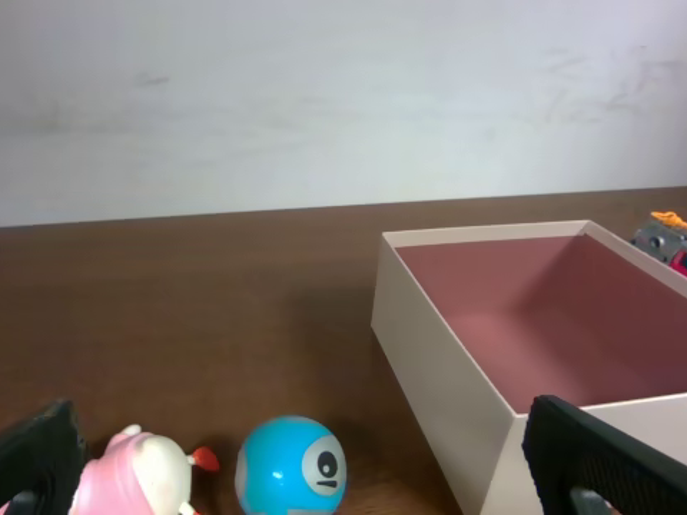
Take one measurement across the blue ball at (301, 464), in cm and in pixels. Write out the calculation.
Physical size ≈ 5.6 cm
Opposite edges: (236, 464), (345, 464)
Apparent size = 345 - 236 = 109 px
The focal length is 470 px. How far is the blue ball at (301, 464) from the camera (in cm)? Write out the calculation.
Distance from the camera = focal length * physical size / apparent size = 470 * 5.6 / 109 = 24.1 cm
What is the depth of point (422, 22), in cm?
56.2
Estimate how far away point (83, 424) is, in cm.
30.9
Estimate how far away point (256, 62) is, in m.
0.545
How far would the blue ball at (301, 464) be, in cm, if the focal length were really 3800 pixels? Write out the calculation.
Distance from the camera = focal length * physical size / apparent size = 3800 * 5.6 / 109 = 195.2 cm
